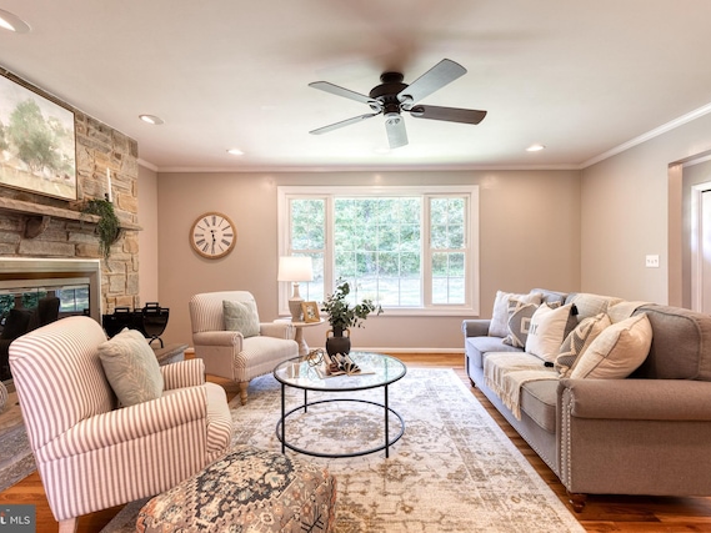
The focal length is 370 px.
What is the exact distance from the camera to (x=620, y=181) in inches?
157

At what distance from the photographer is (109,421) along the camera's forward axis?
4.78 feet

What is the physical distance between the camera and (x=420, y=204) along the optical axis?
475 centimetres

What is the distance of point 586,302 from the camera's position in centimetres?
263

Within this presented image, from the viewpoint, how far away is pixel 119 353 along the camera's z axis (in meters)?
1.62

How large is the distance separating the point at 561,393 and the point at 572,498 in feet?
1.61

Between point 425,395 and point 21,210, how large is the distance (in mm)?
3183

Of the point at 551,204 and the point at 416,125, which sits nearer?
the point at 416,125

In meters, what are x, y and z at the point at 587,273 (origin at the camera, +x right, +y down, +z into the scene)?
(2.86, 0.09, 4.57)

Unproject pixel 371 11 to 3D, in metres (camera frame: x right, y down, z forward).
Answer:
(0.08, -1.24, 1.78)

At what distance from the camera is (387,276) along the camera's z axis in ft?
15.7

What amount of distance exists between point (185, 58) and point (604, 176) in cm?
439

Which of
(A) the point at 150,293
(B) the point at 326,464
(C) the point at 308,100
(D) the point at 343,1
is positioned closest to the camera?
(D) the point at 343,1

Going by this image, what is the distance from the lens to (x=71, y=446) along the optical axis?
139cm

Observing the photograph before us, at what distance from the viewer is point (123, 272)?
344 cm

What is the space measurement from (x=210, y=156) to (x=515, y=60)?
3.24 metres

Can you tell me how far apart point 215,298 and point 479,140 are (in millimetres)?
3047

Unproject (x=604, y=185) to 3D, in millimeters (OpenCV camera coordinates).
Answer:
(2849, -931, 4254)

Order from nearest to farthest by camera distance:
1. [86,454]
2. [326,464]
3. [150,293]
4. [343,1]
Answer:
1. [86,454]
2. [343,1]
3. [326,464]
4. [150,293]

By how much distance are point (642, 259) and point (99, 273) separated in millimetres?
5112

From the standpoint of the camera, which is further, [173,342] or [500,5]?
[173,342]

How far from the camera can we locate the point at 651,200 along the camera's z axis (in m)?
3.60

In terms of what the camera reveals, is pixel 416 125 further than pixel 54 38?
Yes
